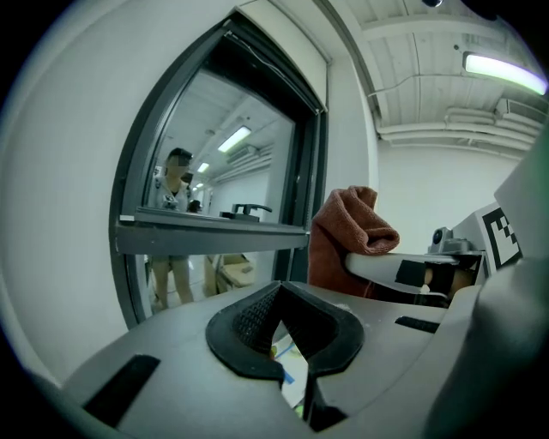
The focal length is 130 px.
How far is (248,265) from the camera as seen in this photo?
1551 millimetres

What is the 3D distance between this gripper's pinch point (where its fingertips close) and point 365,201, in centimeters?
11.0

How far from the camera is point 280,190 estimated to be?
829mm

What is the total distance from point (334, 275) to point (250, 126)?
285.0cm

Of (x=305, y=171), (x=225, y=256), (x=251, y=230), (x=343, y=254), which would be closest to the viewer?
(x=343, y=254)

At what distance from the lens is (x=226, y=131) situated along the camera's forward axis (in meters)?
2.328

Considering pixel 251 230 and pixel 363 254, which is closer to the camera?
pixel 363 254

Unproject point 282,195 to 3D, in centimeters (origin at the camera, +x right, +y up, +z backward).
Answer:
(3.2, 14.8, -78.9)

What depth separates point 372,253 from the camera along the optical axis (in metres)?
0.090

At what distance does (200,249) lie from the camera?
318mm

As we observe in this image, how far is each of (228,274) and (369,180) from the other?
4.523ft

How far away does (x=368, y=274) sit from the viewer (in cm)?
9.5

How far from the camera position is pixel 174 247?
0.884 ft

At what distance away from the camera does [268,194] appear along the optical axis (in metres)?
0.937

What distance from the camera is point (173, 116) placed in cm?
171.0

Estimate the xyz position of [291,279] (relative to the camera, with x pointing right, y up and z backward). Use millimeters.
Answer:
(81, -360, -722)

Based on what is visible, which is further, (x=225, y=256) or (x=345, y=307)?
(x=225, y=256)

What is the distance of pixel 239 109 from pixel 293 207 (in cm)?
201.1

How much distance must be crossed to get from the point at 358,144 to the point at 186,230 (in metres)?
0.810

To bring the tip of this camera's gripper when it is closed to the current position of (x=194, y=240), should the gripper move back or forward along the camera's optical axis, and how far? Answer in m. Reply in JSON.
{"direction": "forward", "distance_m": 0.194}

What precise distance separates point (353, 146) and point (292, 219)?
0.514 m

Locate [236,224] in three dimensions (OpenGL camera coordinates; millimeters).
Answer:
(-125, -16, -383)

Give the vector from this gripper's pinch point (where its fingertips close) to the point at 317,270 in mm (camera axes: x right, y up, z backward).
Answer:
(33, 0, -15)

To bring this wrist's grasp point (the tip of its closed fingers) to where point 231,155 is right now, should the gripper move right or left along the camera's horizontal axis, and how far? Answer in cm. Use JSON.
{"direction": "left", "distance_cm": 130.2}

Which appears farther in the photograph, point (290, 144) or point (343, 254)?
point (290, 144)

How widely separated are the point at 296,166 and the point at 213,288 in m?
1.698

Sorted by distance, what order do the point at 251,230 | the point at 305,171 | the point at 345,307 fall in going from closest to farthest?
the point at 345,307
the point at 251,230
the point at 305,171
